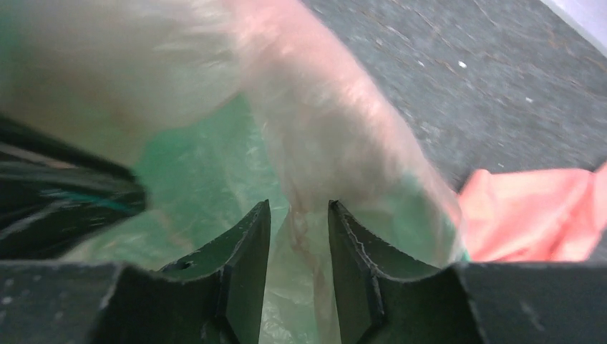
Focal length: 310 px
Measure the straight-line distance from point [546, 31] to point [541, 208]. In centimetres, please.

23.9 centimetres

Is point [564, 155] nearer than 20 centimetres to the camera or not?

no

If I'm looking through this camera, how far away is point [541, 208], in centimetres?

35.7 centimetres

